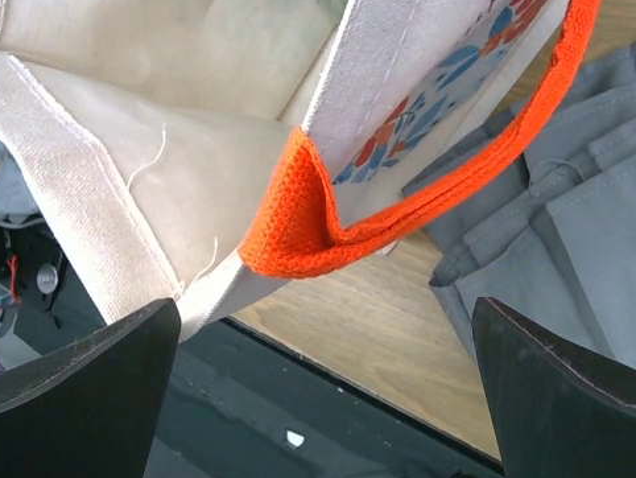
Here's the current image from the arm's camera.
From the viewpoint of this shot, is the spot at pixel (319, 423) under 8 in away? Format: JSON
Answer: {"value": false}
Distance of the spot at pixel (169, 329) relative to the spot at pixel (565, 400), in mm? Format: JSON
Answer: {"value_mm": 101}
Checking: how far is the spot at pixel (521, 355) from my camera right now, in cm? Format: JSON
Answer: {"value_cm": 10.6}
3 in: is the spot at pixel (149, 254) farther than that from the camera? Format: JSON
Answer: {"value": true}
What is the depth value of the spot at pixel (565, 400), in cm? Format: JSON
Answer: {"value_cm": 8.6}
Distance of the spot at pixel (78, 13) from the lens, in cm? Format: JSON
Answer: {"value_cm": 23.2}
